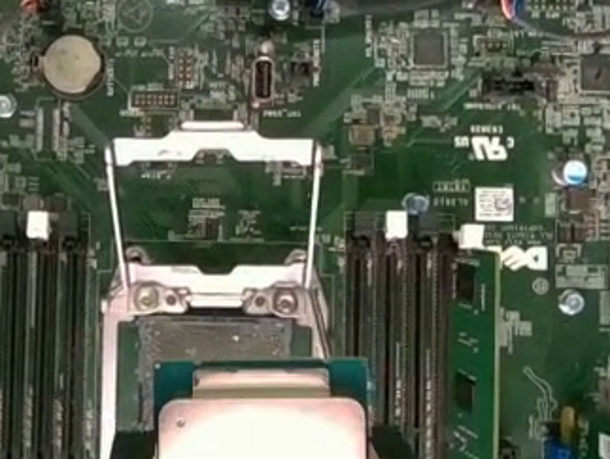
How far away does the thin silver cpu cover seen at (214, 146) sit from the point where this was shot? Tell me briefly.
Close to 0.253 m.
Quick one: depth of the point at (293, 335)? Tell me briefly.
Depth: 0.256 m.
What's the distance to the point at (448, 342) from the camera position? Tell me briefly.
Around 0.257 m.
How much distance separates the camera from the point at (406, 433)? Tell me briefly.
Its depth is about 0.260 m.
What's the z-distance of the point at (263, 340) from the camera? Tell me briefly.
Roughly 0.253 m.
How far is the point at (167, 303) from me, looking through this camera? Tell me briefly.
About 0.248 m from the camera.
